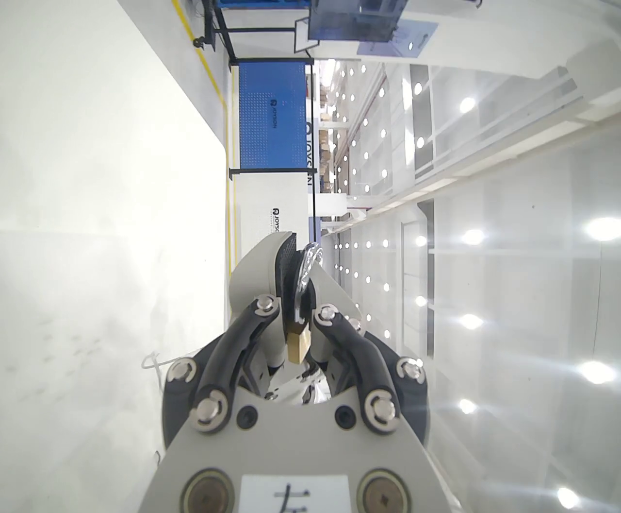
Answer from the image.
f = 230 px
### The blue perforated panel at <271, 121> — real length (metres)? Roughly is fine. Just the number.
1.23

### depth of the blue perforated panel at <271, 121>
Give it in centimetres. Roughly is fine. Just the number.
265

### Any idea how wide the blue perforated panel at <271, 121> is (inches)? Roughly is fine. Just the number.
30

